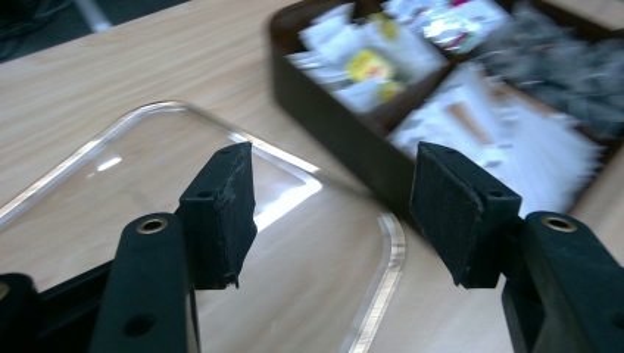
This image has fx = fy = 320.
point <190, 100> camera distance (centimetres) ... 29
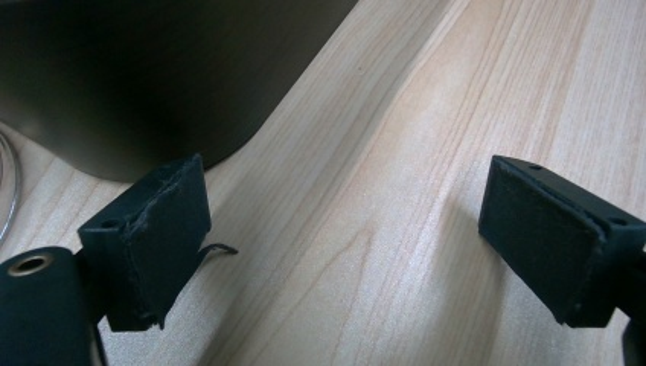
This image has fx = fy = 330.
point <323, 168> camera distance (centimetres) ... 11
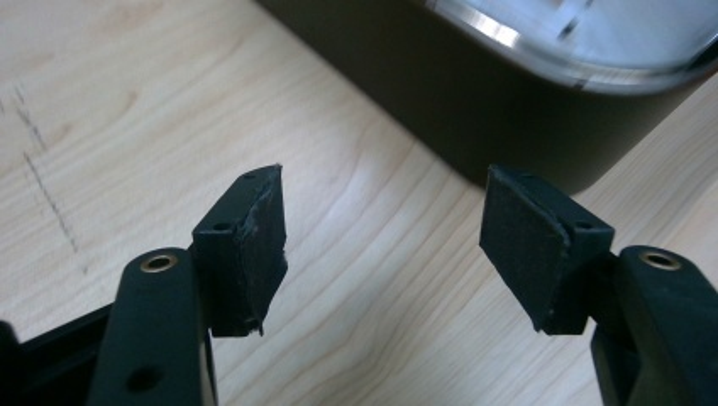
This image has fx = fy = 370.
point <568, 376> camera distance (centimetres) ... 12
